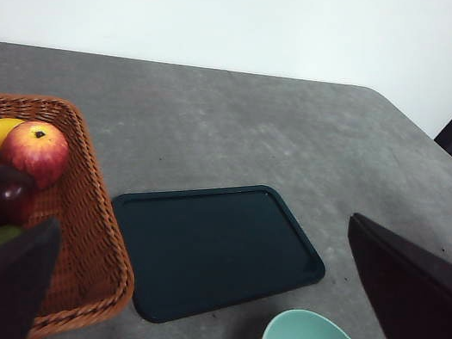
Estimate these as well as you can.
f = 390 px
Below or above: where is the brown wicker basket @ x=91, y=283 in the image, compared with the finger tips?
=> The brown wicker basket @ x=91, y=283 appears below the finger tips in the image.
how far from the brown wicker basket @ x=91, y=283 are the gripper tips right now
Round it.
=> The brown wicker basket @ x=91, y=283 is 12 in away.
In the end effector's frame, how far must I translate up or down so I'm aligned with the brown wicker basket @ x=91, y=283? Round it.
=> It's 8 in down.
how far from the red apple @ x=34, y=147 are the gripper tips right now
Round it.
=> The red apple @ x=34, y=147 is 13 in away.
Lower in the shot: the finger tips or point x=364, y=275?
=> In the shot, point x=364, y=275 appears lower than the finger tips.
